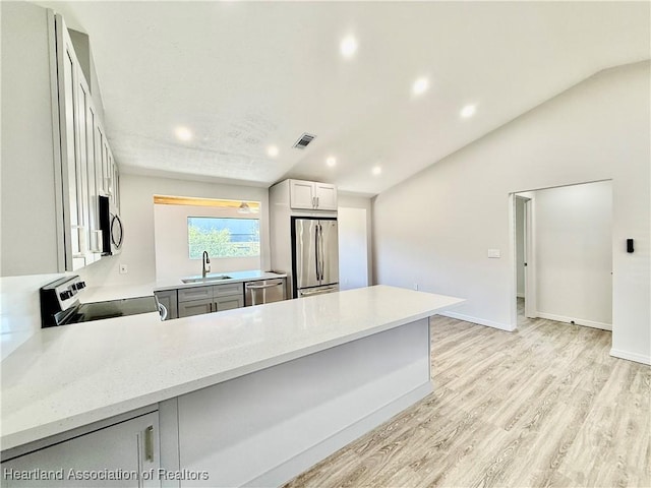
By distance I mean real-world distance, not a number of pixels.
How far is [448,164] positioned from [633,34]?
88.7 inches

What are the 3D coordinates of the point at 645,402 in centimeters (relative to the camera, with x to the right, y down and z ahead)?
(263, 130, 225)

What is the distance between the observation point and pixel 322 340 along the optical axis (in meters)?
1.36

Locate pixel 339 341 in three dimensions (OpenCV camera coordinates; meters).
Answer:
(0.07, 0.50, 1.40)

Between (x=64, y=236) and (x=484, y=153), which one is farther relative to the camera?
(x=484, y=153)

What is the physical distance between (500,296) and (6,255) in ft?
15.6

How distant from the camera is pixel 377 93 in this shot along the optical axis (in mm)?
2732

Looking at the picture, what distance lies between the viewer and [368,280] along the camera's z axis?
5.96 metres

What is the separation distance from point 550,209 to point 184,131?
5.38 metres

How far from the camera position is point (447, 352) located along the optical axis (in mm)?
3268

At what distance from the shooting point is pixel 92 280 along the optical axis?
3104 mm

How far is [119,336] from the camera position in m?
1.44

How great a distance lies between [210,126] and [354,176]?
2.49 metres

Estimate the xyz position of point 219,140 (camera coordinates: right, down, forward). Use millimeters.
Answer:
(-1152, -1119, 2965)

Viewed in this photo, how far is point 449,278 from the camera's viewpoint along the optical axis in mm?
4594

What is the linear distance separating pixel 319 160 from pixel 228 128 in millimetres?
1380

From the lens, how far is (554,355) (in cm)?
315

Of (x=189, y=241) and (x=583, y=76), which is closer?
(x=583, y=76)

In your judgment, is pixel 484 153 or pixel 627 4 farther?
pixel 484 153

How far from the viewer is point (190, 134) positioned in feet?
9.14

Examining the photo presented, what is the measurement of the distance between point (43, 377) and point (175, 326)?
588 mm

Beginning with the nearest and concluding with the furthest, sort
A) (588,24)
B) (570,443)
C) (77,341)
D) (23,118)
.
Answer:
1. (23,118)
2. (77,341)
3. (570,443)
4. (588,24)

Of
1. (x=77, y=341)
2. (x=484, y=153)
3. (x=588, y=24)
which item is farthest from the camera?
(x=484, y=153)
